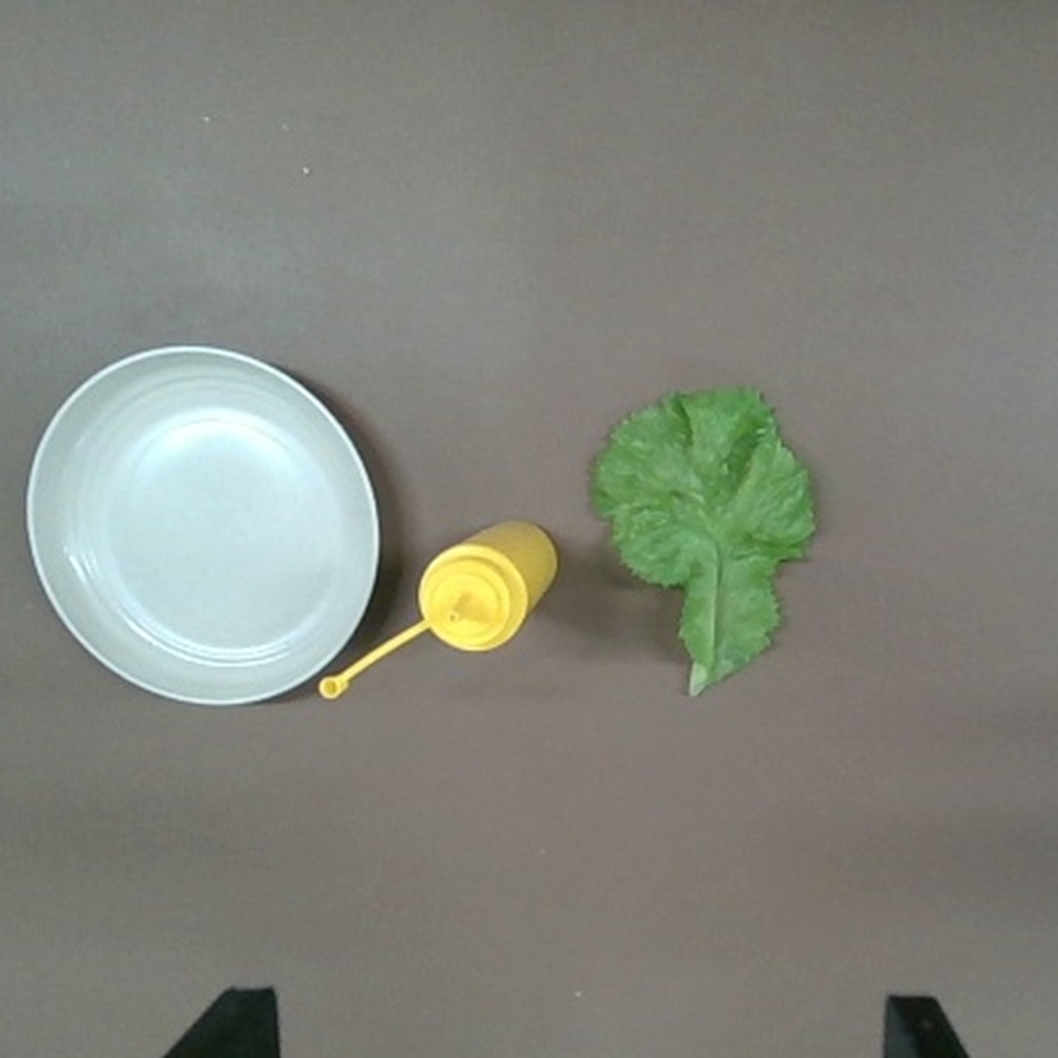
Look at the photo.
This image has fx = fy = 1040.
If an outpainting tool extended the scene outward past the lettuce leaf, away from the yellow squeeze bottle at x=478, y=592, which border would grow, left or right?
right
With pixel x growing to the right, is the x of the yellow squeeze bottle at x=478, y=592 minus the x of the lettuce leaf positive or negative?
negative
